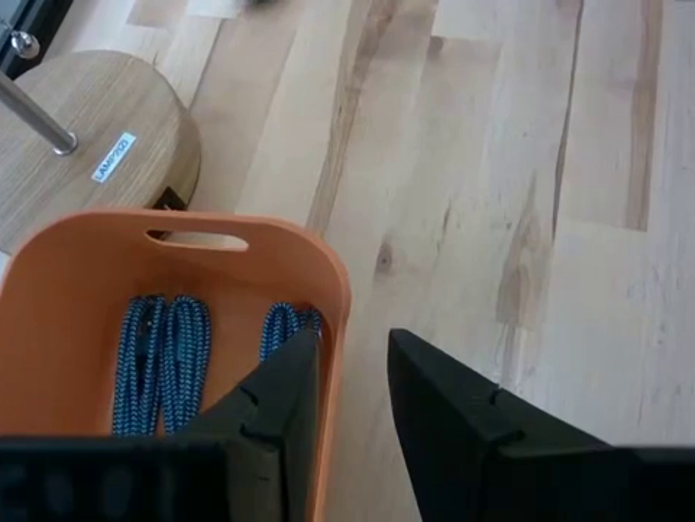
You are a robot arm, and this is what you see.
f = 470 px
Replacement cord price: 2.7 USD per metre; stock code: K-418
**Question:** If you measured straight from the spot at pixel (474, 60) to the orange bin located at (152, 239) with a ruler, what would you get? Tell me briefly.
**Answer:** I get 220 mm.

**Question:** In terms of depth, which comes first from the camera: the orange bin located at (152, 239) or the spot at pixel (371, 177)? Tell me briefly.
**Answer:** Looks like the orange bin located at (152, 239).

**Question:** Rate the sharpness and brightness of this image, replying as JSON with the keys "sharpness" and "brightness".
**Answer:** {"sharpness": "slightly soft", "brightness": "well lit"}

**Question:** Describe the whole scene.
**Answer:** A wooden surface with visible grain and knots holds an orange bin containing folded bundles of blue and black braided cord. Behind the bin is a round wooden base with a metal rod and a small printed label. Two dark gripper fingers reach in from the bottom of the view, one of them over the bin.

**Question:** In this picture, how far from the camera is the spot at pixel (478, 351)? Tell me briefly.
**Answer:** The camera is 239 mm from the spot at pixel (478, 351).

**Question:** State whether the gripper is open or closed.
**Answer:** Open

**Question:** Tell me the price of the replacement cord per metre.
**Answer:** 2.7 USD

